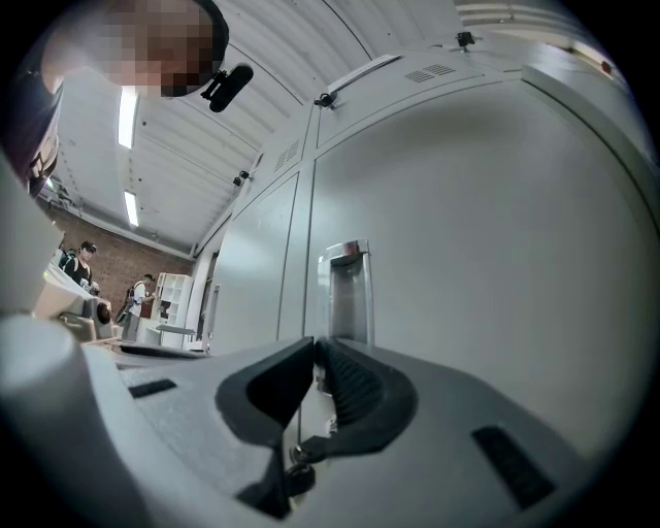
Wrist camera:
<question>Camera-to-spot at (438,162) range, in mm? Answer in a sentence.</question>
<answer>In camera coordinates, the spot at (438,162) has a depth of 83 mm.</answer>
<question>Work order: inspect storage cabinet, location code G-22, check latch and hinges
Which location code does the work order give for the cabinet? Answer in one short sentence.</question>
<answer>The location code is G-22.</answer>
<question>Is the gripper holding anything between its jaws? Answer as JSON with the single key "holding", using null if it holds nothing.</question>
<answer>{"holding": null}</answer>
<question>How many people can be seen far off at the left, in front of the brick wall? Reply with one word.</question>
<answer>Two</answer>
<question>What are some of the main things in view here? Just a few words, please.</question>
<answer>Grey cabinet doors, metal handle, gripper jaws, people, ceiling lights, white shelves</answer>
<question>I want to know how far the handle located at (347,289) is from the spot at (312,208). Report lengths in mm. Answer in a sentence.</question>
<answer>The segment joining the handle located at (347,289) and the spot at (312,208) has a length of 90 mm.</answer>
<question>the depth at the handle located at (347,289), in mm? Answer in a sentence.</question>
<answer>The camera is separated from the handle located at (347,289) by 111 mm.</answer>
